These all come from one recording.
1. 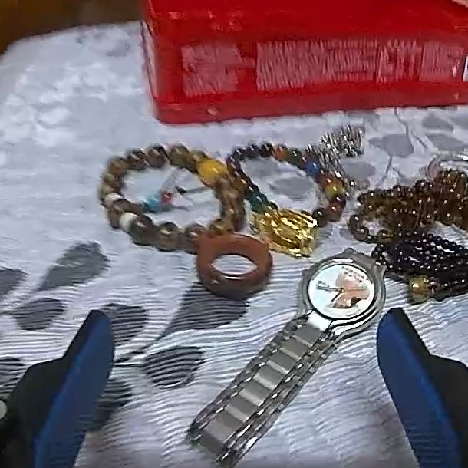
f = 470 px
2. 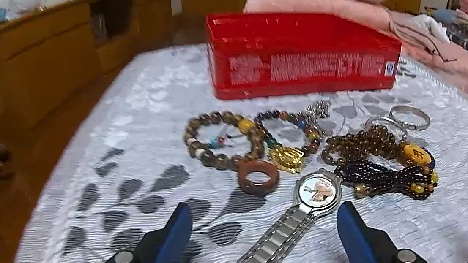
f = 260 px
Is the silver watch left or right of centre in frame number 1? right
